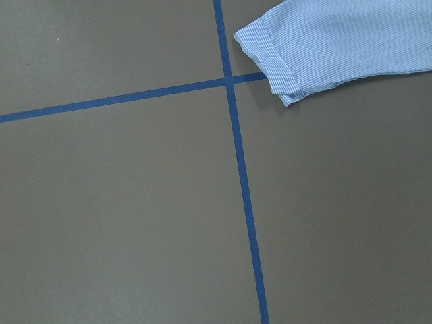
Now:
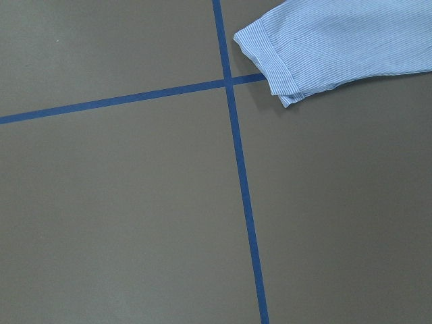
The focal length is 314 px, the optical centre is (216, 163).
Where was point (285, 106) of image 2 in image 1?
moved
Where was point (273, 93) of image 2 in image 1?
moved
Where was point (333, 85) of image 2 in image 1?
moved
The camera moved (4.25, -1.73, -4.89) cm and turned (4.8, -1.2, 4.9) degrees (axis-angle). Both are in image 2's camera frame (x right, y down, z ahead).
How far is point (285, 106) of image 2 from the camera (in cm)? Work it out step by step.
Same point in image 1: it moved, so can't triangulate
Estimated depth ~ 36.7 cm
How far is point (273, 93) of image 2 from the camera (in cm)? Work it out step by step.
Same point in image 1: it moved, so can't triangulate
Estimated depth ~ 35.8 cm
